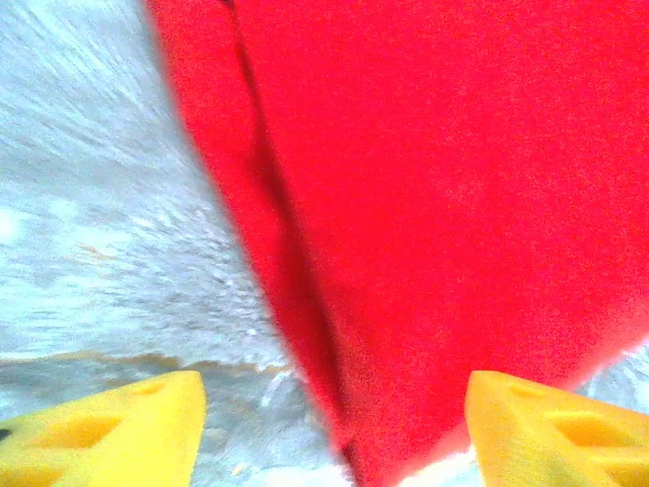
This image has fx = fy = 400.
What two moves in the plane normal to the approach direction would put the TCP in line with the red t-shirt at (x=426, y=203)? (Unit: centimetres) right 3.4 centimeters, up 2.2 centimeters
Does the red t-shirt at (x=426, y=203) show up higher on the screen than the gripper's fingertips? yes
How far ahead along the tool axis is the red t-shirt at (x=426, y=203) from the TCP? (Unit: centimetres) 7.1 centimeters
